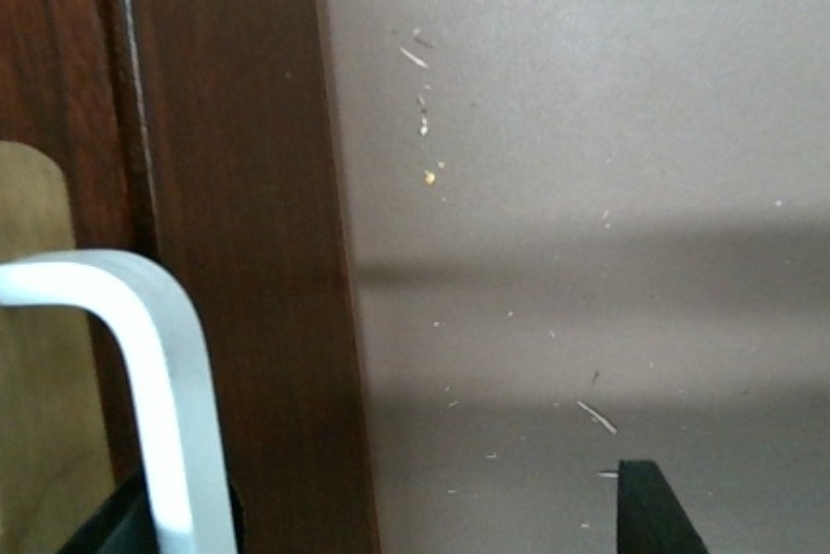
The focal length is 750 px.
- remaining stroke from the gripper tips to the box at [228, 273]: 3.7 centimeters
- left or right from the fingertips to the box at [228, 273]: Left
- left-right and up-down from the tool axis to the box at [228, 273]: 4.7 centimeters to the left; 4.1 centimeters up
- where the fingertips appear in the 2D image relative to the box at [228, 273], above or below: Below
